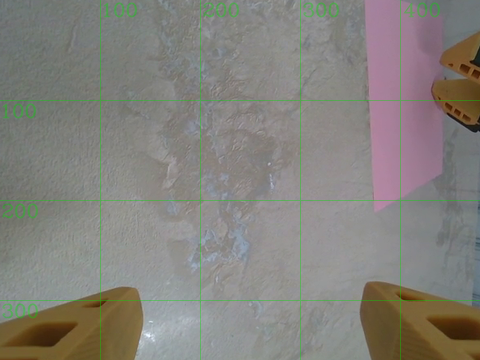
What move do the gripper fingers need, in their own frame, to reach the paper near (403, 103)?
In the tool frame, the paper near (403, 103) is offset from the fingertips by 15.9 centimeters to the right, 0.3 centimeters up and 25.8 centimeters forward.
